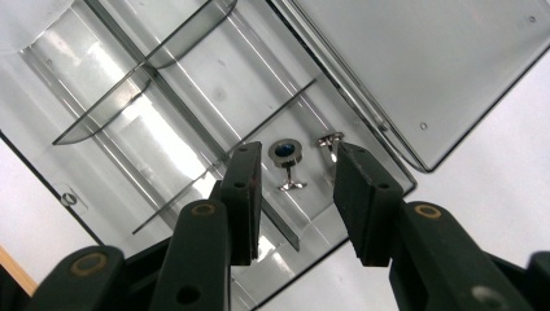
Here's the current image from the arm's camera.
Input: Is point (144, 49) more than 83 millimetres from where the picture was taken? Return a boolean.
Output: true
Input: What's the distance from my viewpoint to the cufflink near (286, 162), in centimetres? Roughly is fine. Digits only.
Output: 14
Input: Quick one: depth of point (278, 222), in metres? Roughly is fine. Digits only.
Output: 0.16
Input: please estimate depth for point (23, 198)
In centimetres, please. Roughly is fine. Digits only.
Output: 16
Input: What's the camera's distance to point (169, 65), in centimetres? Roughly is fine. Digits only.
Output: 15
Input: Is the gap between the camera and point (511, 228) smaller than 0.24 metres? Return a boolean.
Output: true
